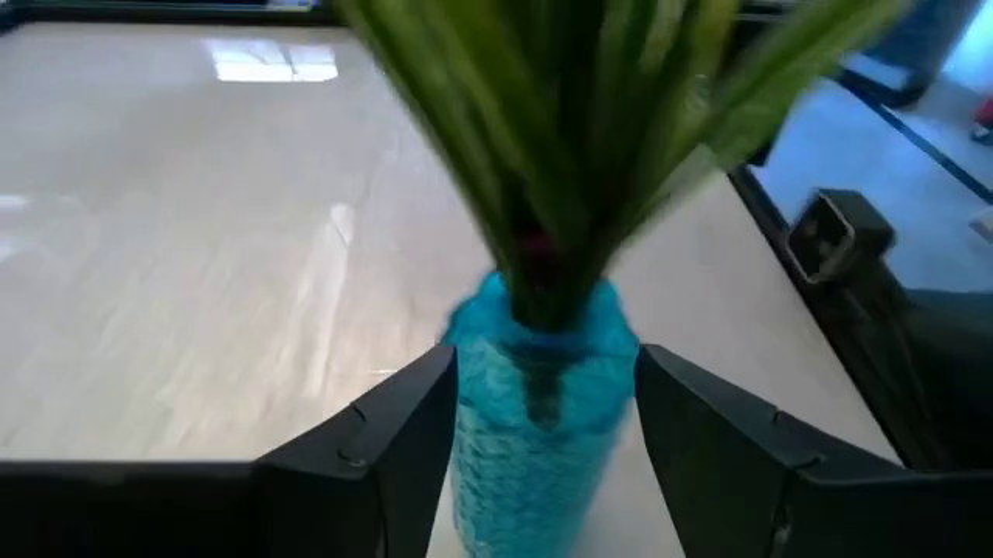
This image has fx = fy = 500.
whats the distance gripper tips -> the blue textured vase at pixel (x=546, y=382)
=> 0.5 cm
